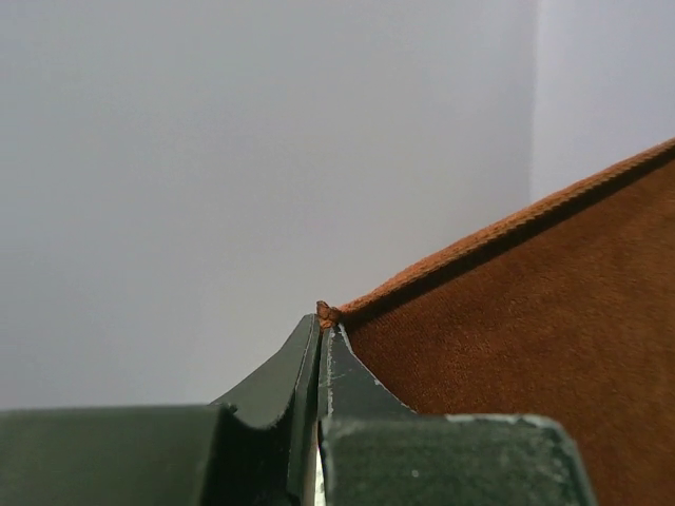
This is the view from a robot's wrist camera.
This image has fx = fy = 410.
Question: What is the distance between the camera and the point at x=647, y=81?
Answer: roughly 68 cm

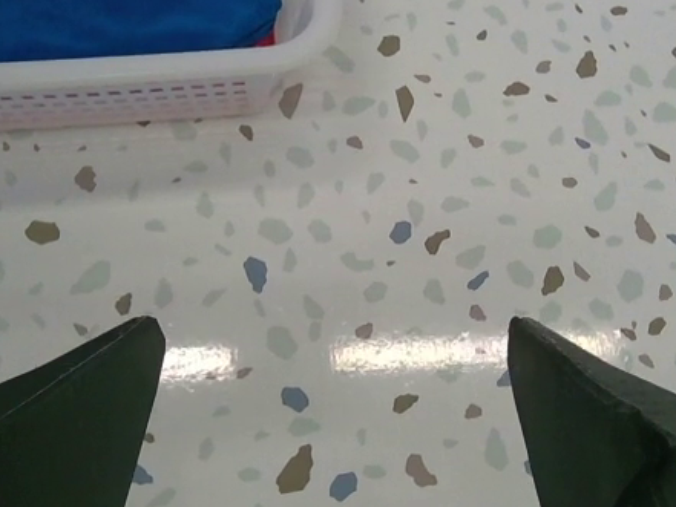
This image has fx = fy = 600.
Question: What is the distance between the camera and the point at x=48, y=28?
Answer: roughly 34 cm

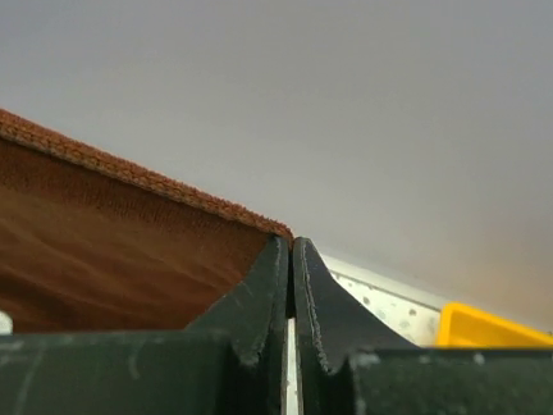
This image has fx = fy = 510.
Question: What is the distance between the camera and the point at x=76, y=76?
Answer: roughly 67 cm

